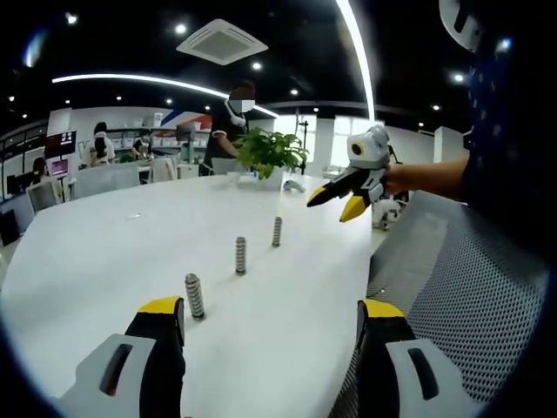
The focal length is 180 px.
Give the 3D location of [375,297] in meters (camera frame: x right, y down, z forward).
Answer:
(0.163, 0.133, 0.250)

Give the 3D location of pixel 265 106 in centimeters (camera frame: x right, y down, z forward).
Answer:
(-34.3, -330.2, 484.9)

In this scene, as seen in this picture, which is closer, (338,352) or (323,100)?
(338,352)

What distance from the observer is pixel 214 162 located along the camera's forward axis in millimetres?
1459

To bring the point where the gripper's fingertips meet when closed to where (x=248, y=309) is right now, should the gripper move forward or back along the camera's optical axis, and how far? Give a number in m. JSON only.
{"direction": "forward", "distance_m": 0.083}

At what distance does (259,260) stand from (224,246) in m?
0.083

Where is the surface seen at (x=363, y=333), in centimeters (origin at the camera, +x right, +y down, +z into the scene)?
(4.6, 6.2, 7.6)

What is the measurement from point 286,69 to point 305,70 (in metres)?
0.387

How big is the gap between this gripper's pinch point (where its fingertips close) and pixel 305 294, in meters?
0.132

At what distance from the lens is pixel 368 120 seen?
4.123 m

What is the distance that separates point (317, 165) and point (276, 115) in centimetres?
201.8

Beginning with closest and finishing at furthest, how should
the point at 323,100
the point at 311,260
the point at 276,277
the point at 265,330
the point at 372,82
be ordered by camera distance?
1. the point at 265,330
2. the point at 276,277
3. the point at 311,260
4. the point at 372,82
5. the point at 323,100

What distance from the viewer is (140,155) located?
9.336 feet

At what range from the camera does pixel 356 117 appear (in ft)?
14.161

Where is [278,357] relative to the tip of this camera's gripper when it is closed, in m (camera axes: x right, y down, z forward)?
(-0.001, 0.076, 0.022)

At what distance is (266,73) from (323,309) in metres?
4.268

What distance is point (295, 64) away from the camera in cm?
265.3

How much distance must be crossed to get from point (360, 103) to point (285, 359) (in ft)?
16.301

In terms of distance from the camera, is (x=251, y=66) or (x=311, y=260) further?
(x=251, y=66)

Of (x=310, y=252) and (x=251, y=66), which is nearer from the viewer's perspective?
(x=310, y=252)

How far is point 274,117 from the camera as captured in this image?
5173 millimetres

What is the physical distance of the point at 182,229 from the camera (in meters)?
0.395

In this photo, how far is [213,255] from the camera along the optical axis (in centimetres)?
30.7

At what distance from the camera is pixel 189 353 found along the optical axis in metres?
0.124

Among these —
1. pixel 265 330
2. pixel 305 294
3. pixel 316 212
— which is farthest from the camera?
pixel 316 212

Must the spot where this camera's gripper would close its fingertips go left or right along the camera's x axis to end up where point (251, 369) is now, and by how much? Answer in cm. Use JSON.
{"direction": "left", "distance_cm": 2.5}

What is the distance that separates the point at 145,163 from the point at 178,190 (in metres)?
2.331
